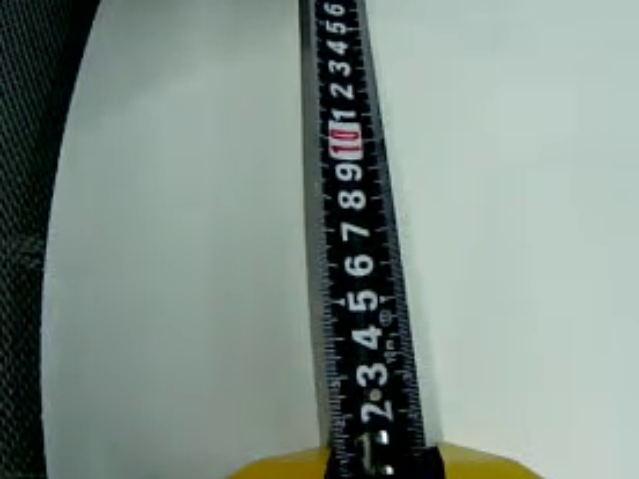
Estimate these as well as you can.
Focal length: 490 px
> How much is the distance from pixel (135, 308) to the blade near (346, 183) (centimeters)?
7.9 cm.
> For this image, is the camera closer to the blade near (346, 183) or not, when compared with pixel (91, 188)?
Yes.
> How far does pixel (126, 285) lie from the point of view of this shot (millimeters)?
155 mm.
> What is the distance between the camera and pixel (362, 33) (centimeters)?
15.8 cm.
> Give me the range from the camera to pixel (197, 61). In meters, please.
0.181 m.
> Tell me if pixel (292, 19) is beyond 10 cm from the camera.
Yes.
